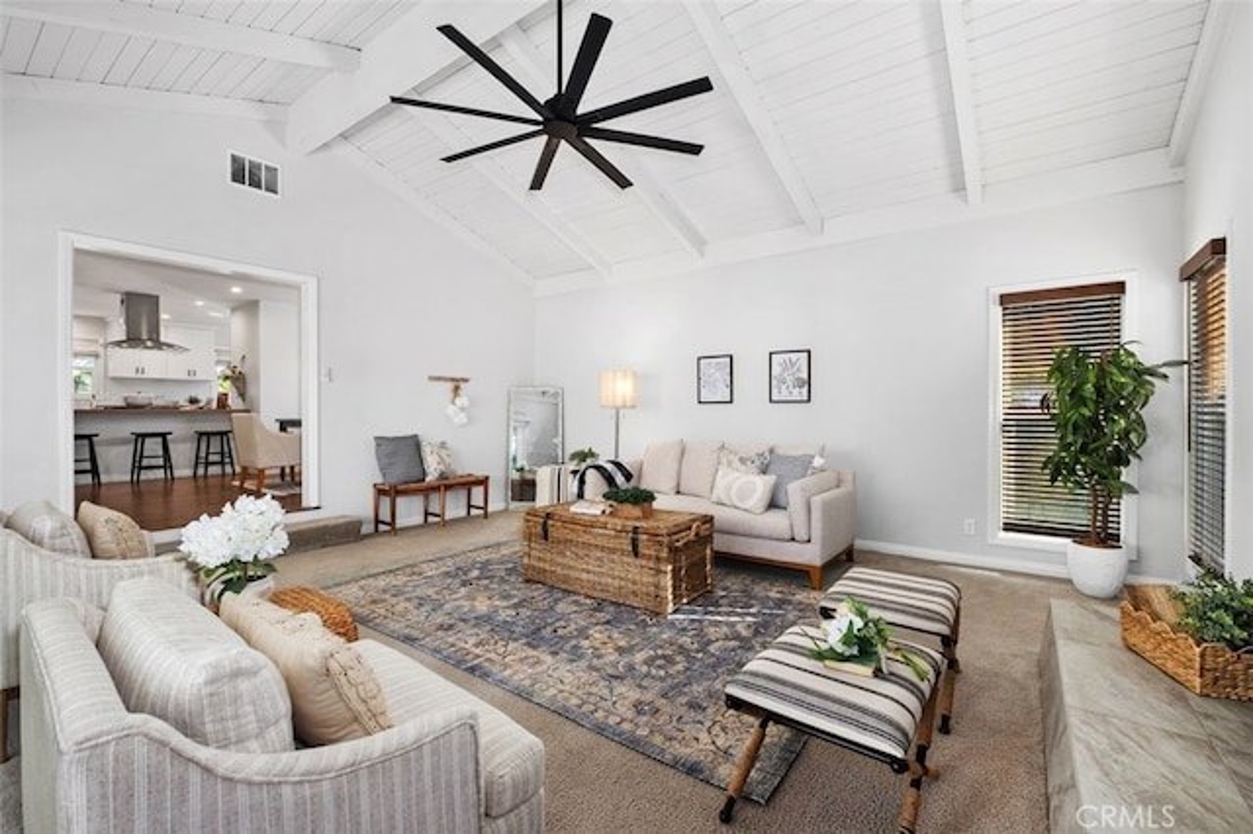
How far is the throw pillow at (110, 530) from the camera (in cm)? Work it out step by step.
Edge pixels: (76, 520), (153, 545)
Actual span ≈ 32.8 cm
Span in pixels = √((153 − 76)² + (545 − 520)²) = 81 px
Focal length ≈ 580 px
Depth = focal length × actual span ÷ span in pixels = 580 × 32.8 ÷ 81 = 234.9 cm
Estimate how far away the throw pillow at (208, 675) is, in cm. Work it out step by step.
Edge pixels: (100, 629), (292, 720)
Actual span ≈ 35.7 cm
Span in pixels = √((292 − 100)² + (720 − 629)²) = 212 px
Depth = focal length × actual span ÷ span in pixels = 580 × 35.7 ÷ 212 = 97.7 cm
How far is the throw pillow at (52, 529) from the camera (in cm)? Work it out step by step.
Edge pixels: (13, 510), (91, 557)
Actual span ≈ 34.8 cm
Span in pixels = √((91 − 13)² + (557 − 510)²) = 91 px
Depth = focal length × actual span ÷ span in pixels = 580 × 34.8 ÷ 91 = 221.8 cm
